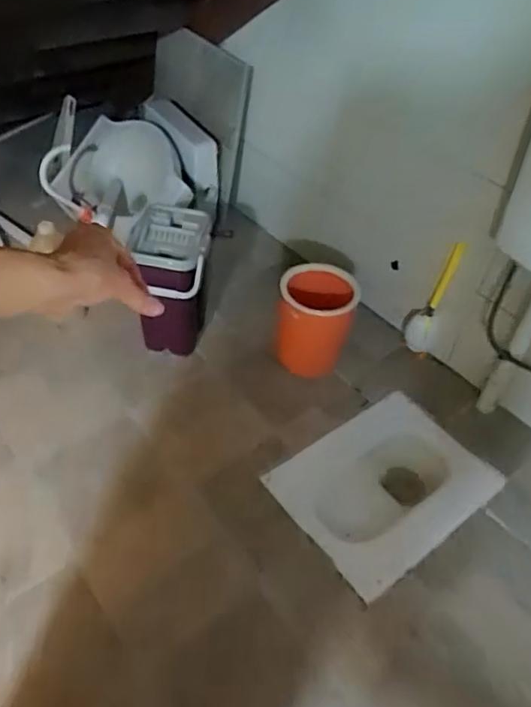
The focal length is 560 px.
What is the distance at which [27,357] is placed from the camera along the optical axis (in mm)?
1613

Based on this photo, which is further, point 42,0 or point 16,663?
point 42,0

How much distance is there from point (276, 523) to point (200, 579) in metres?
0.227

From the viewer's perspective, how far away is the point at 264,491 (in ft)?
4.631

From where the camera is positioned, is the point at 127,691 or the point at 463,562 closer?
the point at 127,691

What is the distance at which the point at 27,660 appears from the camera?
1.106 m

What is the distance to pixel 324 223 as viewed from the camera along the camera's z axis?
1.938 metres

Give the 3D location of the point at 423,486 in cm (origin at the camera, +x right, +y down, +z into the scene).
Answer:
(43.6, 36.8, 154.7)

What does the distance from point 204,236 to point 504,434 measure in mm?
1000

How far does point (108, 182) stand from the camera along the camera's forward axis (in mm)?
2115

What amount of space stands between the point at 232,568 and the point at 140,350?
0.715 m

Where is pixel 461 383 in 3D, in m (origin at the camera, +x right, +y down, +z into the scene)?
(0.590, 0.091, 1.690)

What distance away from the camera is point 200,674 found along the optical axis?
1.106 meters

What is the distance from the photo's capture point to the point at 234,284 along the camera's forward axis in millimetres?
2060

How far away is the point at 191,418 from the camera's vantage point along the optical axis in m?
1.537

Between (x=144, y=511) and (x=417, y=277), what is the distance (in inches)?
43.44

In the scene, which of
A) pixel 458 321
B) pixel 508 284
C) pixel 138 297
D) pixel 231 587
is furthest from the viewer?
pixel 458 321

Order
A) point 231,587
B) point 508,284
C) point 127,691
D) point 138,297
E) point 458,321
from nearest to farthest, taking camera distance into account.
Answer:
1. point 138,297
2. point 127,691
3. point 231,587
4. point 508,284
5. point 458,321

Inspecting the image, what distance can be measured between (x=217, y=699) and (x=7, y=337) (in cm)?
111.1

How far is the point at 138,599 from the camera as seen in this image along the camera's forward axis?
1206 millimetres

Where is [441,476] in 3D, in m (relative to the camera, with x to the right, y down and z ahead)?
(0.489, 0.340, 1.553)

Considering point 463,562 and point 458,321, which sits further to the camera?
point 458,321

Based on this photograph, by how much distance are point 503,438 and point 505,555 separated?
0.366m
